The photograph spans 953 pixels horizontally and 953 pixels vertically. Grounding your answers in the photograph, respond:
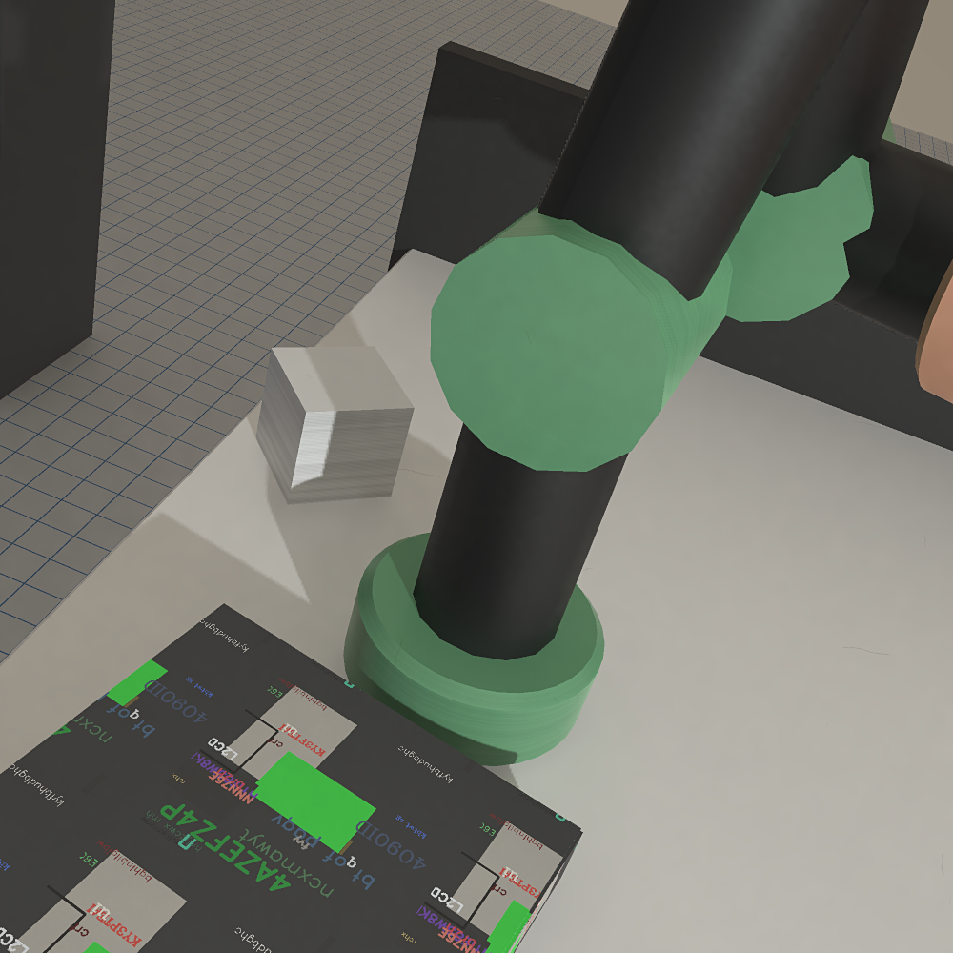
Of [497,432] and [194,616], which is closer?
[497,432]

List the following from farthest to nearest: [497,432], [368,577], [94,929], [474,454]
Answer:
[368,577], [474,454], [497,432], [94,929]

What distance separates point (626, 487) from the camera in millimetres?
543

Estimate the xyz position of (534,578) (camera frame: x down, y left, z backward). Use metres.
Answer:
(0.032, -0.018, -0.358)

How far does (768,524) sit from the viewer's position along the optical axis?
0.548 metres

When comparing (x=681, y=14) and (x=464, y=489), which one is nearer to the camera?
(x=681, y=14)

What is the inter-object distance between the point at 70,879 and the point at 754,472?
393mm

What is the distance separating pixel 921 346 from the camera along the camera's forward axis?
33.3cm

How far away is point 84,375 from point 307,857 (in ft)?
5.034

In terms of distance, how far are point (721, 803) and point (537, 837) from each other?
0.091m

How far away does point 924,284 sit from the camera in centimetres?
33.4

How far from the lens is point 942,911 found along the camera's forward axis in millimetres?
386

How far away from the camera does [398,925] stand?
0.305m

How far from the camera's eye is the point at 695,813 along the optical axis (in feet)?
1.290

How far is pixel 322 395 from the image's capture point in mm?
456

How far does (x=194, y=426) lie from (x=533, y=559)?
1.412 m

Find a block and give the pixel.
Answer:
(333, 423)

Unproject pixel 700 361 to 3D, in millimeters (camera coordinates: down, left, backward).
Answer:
(-66, -129, -668)
